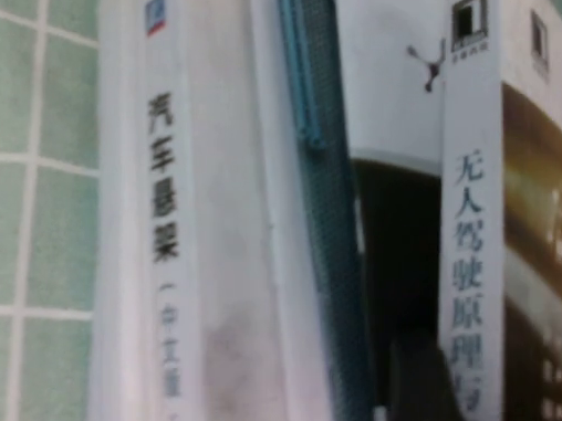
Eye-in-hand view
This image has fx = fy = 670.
the spot at x=2, y=243 z distance from camera	0.215 m
the spot at x=65, y=166 range from camera	0.230 m
the spot at x=81, y=320 z distance from camera	0.220 m
